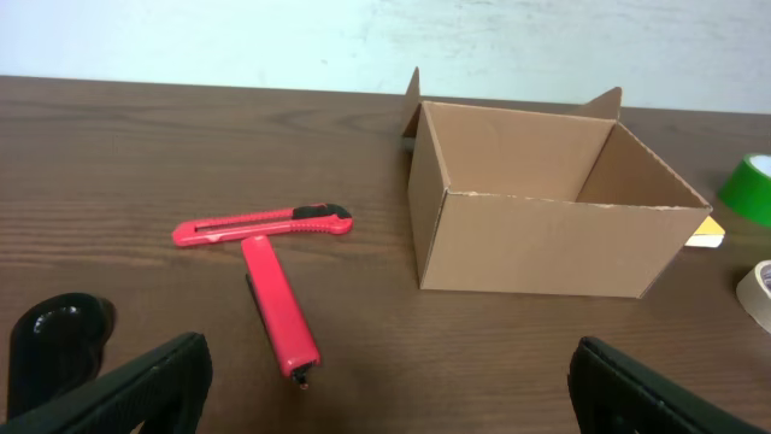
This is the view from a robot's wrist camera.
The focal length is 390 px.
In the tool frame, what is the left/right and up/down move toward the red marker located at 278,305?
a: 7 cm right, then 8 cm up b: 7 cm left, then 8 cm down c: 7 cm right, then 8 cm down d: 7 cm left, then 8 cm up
b
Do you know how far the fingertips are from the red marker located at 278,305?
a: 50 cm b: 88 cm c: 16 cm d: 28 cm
c
